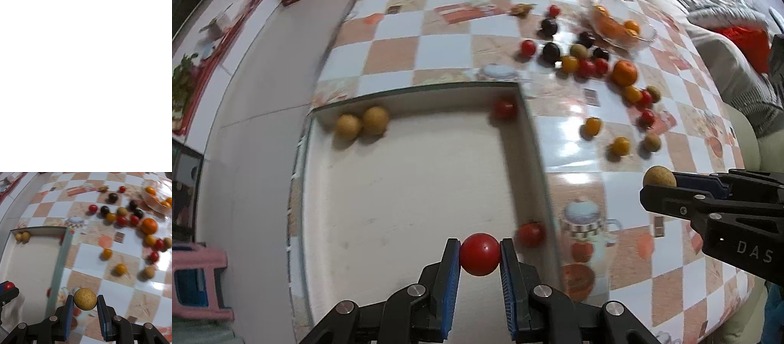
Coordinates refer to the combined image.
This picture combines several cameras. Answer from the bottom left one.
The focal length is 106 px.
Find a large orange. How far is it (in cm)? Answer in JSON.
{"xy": [149, 226], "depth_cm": 17.2}
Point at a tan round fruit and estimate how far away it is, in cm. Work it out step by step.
Position in the image: (85, 299)
Opposite edges: (73, 300), (96, 298)
Size in the image = √((96 - 73)² + (300 - 298)²) = 23 px
True size ≈ 2.6 cm
Distance from the camera = focal length · true size / size in the image = 106 · 2.6 / 23 = 12.0 cm
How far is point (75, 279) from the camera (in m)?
0.217
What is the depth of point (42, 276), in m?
0.231
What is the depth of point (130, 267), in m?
0.197
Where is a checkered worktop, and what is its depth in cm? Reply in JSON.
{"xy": [121, 288], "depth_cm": 19.4}
